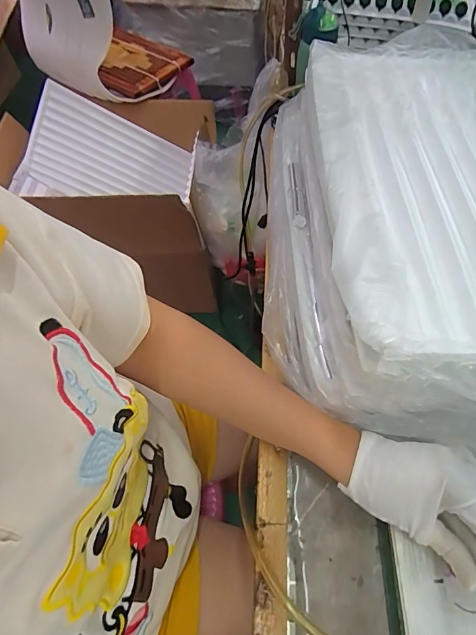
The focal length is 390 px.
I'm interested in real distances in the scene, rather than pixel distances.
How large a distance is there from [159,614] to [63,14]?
1235mm

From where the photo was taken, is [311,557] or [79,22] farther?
[79,22]

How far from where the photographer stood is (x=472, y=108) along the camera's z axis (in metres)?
0.416

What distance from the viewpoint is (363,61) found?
0.474m

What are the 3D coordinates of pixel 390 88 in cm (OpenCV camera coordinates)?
(18.2, -27.0, 43.6)

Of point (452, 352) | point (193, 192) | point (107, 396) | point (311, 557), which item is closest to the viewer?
point (452, 352)

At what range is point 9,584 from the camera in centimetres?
21.9

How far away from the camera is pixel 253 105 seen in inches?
30.26

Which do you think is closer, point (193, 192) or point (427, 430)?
point (427, 430)

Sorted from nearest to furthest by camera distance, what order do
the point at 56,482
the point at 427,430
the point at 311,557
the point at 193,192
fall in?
1. the point at 56,482
2. the point at 427,430
3. the point at 311,557
4. the point at 193,192

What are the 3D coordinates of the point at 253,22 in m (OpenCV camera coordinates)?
(0.073, -1.115, 1.470)

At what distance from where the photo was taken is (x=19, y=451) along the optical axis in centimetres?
22.1

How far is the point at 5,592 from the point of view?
0.714 feet

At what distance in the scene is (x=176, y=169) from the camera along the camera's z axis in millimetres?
1158

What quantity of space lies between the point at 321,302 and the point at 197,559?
33.6 centimetres

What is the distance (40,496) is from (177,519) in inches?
8.76

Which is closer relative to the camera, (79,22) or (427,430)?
(427,430)

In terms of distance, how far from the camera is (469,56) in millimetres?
458

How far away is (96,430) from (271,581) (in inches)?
8.07

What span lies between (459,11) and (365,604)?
923mm

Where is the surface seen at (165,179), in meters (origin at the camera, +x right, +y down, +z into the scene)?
(-0.191, -0.387, 1.126)

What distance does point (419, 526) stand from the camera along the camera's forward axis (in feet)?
0.958

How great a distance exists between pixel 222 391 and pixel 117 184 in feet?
2.634
